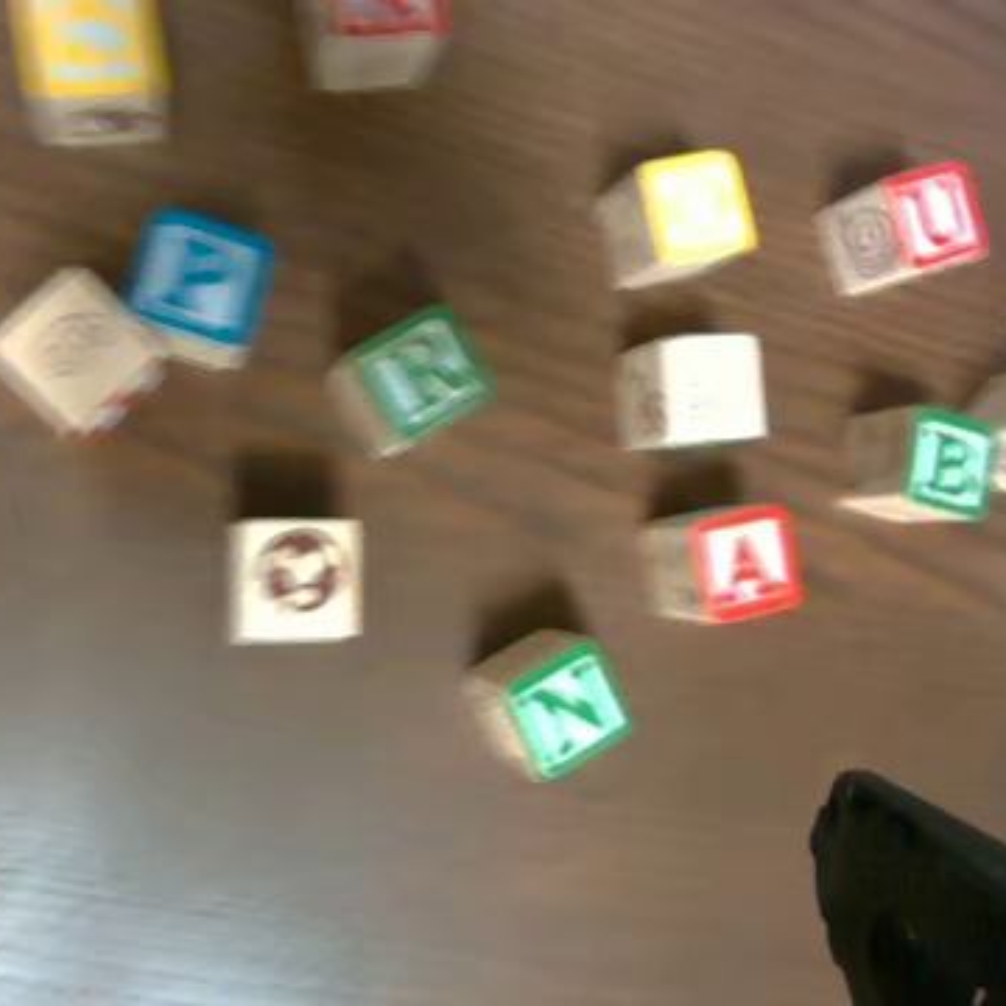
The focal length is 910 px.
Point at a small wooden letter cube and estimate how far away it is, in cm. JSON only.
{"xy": [74, 353], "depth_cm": 22.2}
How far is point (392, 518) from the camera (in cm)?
26.9
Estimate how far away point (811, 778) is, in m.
0.295
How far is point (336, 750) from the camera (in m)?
0.262
